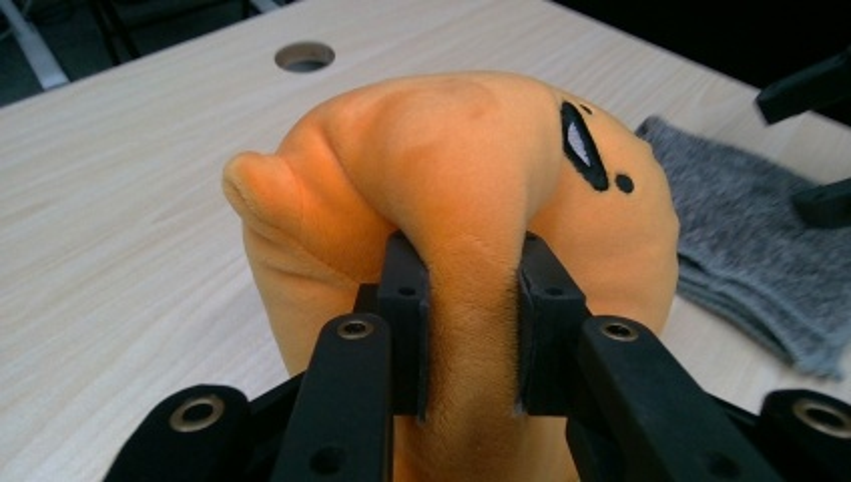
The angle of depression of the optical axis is 52°.
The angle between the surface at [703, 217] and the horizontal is 30°.
